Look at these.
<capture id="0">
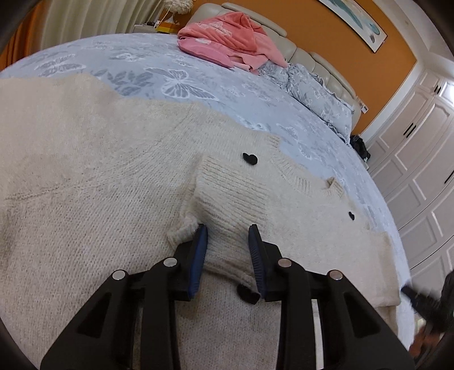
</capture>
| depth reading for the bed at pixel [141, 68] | 0.241 meters |
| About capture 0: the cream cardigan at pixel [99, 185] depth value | 0.098 meters |
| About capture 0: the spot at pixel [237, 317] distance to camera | 0.089 meters |
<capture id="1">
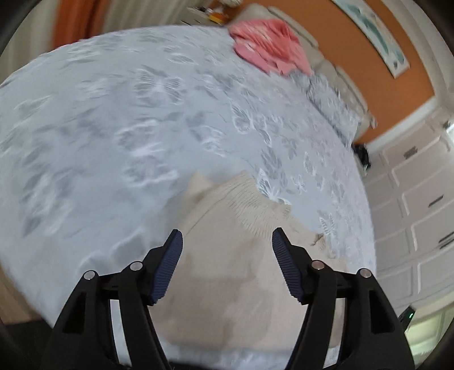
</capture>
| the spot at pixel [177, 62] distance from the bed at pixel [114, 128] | 0.305 meters |
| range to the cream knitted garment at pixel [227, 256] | 0.224 meters |
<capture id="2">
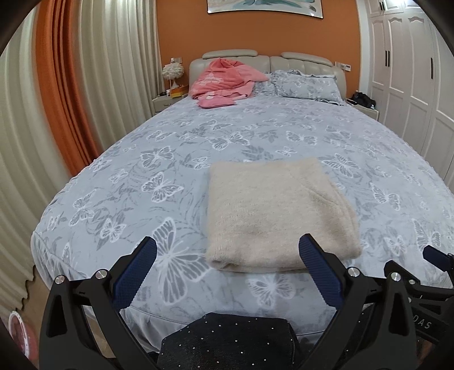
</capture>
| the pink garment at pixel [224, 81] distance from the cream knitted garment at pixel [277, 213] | 1.408 meters |
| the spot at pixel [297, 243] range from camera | 0.212 meters |
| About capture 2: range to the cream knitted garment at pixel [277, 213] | 0.241 meters |
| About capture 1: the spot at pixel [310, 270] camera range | 0.068 meters |
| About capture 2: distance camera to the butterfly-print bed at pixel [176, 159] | 0.509 meters |
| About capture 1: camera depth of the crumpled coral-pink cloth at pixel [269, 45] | 0.924 meters |
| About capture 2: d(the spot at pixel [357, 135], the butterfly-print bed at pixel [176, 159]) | 0.827 meters |
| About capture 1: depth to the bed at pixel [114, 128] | 0.216 meters |
